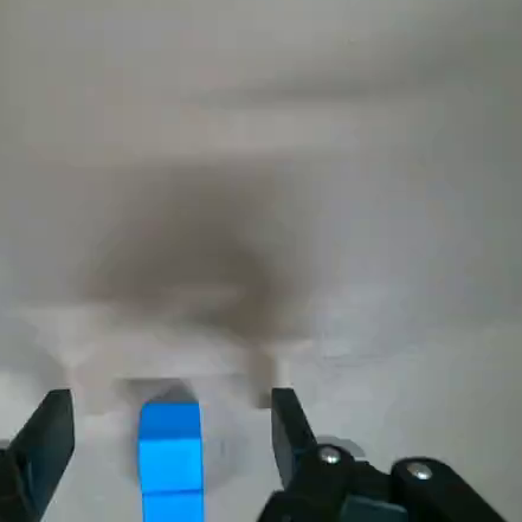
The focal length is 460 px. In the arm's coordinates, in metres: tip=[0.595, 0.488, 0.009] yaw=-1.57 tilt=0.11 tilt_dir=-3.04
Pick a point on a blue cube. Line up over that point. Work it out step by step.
Blue cube: pixel (169, 449)
Spot straight below the gripper: (175, 400)
Gap right in the image ≈ -0.001 m
Gap up in the image ≈ -0.006 m
Image right, in the arm's axes = (cos(yaw), sin(yaw)) = (cos(-1.57), sin(-1.57)) = (0.001, -1.000)
Image up, in the arm's axes = (-sin(yaw), cos(yaw)) = (1.000, 0.001)
Move = gap right × image right + gap up × image up = -0.001 × (0.001, -1.000) + (-0.006) × (1.000, 0.001) = (-0.006, 0.001) m
Target = tip + move = (0.595, 0.488) + (-0.006, 0.001) = (0.589, 0.489) m
Length of the move = √((-0.006)² + 0.001²) = 0.006 m
Lined up to begin with (within 0.02 m)? 0.006 < 0.02, so yes
